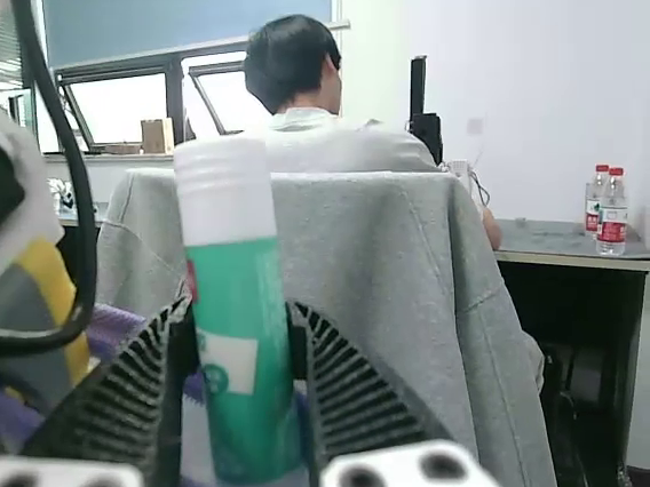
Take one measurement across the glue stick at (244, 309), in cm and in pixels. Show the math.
Real size ≈ 2.0 cm
Edges: (194, 315), (284, 305)
Size in the image = √((284 − 194)² + (315 − 305)²) = 91 px
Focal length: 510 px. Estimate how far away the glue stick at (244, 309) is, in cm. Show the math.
Depth = focal length × real size / size in the image = 510 × 2.0 / 91 = 11.2 cm
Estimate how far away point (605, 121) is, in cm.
159.7
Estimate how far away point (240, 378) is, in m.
0.114
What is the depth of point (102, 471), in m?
0.072
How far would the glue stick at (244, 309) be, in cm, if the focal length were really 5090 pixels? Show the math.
Depth = focal length × real size / size in the image = 5090 × 2.0 / 91 = 111.9 cm
